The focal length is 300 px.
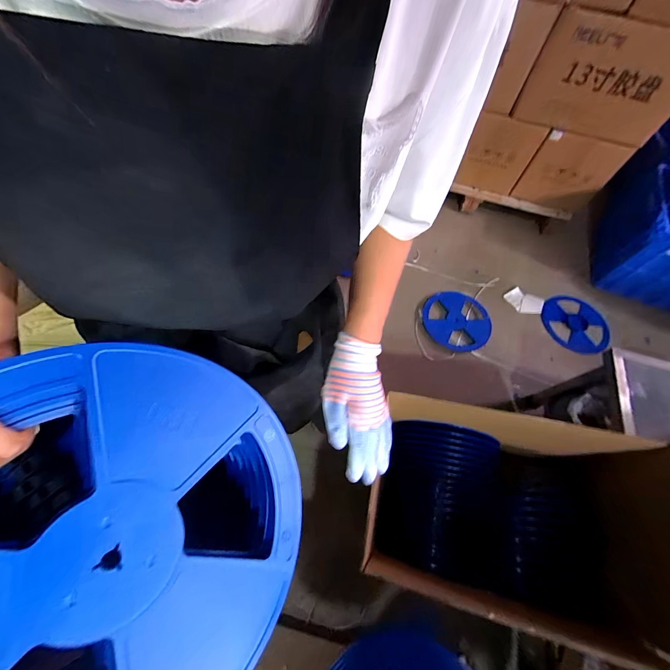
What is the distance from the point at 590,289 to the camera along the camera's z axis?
5.735ft

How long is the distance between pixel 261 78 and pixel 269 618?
0.421 metres

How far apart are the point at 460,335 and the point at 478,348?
94 millimetres

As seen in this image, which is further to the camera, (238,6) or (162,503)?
(162,503)

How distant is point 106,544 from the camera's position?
229mm

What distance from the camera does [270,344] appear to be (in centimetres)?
42.3

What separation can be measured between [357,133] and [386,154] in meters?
0.046

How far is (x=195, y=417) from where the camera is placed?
11.14 inches

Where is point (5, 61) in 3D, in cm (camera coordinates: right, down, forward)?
(-13.4, -11.2, 12.3)

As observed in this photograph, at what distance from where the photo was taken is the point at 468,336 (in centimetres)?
139.7

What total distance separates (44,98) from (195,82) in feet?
0.216

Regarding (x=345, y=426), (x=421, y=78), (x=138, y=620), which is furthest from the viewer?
(x=345, y=426)

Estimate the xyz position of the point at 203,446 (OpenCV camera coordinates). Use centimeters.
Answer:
(-12.3, 10.4, 28.1)

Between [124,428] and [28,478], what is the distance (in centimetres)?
12.6

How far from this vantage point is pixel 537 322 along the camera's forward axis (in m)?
1.453

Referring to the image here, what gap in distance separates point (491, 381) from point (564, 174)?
44.56 inches

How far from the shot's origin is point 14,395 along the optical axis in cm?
21.9

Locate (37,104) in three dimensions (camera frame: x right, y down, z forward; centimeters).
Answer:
(-13.5, -10.4, 13.7)

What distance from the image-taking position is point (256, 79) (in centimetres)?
16.0

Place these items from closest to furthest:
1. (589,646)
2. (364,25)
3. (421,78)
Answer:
1. (364,25)
2. (421,78)
3. (589,646)

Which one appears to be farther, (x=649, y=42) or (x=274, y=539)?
(x=649, y=42)

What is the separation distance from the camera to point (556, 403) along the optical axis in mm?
1090
